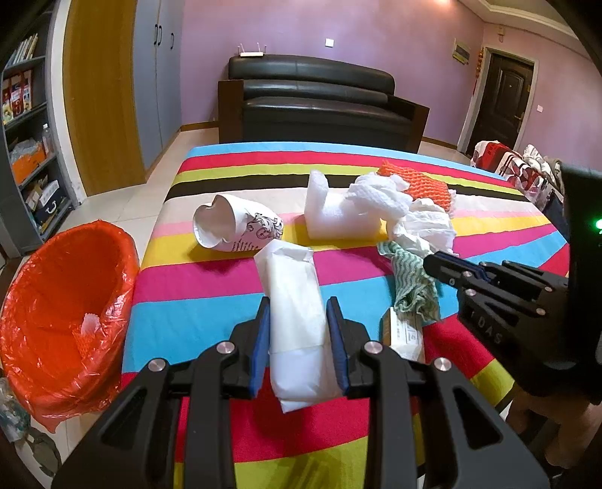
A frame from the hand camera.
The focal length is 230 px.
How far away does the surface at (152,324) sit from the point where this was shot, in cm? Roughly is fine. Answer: 16
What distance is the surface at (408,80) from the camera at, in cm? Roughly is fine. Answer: 206
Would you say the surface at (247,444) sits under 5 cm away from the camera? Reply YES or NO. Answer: NO.
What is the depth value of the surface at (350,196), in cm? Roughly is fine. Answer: 23
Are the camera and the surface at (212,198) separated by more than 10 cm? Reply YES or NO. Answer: YES.
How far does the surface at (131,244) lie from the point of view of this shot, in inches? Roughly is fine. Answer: 9
